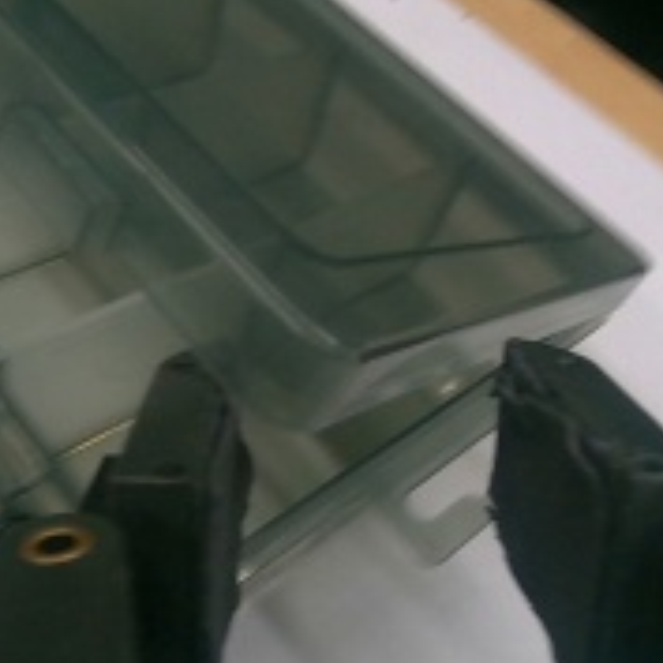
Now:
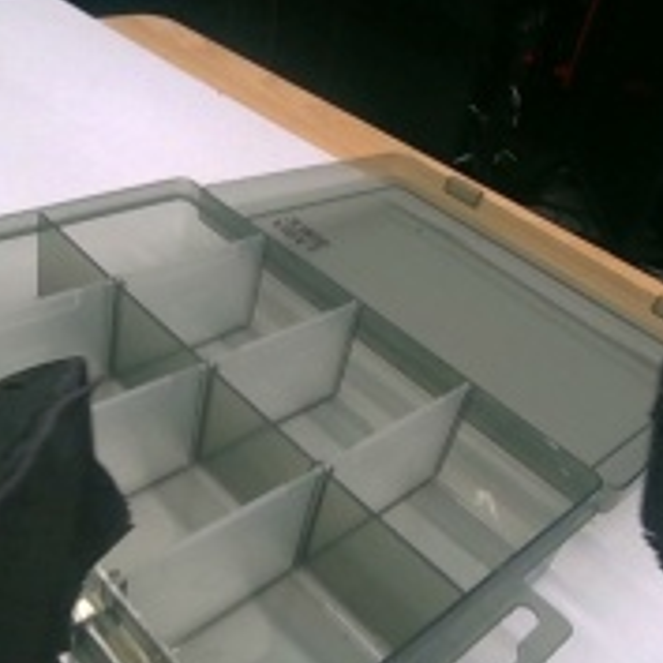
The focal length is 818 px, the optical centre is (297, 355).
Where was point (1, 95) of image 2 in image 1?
out of view
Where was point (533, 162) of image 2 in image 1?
out of view
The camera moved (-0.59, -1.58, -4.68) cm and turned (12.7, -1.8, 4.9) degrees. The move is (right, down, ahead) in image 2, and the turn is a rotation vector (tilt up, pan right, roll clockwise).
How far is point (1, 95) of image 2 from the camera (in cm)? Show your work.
Match in image 1: out of view, so can't triangulate
Estimated depth: about 44.9 cm
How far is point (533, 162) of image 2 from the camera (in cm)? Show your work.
Match in image 1: out of view, so can't triangulate
Estimated depth: about 201.4 cm
